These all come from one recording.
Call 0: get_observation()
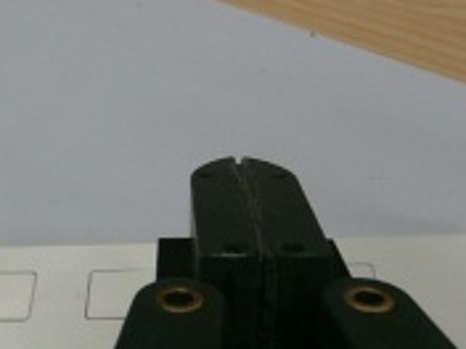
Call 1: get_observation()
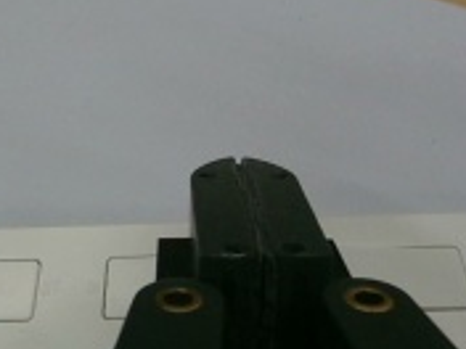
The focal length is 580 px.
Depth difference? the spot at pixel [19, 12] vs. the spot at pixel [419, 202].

Around 4.5 cm

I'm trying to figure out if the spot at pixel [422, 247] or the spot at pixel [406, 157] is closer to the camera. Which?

The spot at pixel [422, 247]

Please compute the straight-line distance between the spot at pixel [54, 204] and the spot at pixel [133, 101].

Around 4.3 cm

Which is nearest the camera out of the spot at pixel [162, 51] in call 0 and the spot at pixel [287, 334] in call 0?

The spot at pixel [287, 334] in call 0

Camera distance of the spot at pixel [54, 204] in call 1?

Around 15.8 cm

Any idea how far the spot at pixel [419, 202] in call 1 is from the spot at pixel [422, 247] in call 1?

Around 3.8 cm

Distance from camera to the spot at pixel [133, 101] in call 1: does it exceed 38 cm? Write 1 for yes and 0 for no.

0

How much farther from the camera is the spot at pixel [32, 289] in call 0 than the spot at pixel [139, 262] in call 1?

2.6 cm

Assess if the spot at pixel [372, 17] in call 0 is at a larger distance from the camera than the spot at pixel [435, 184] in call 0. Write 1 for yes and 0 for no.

1

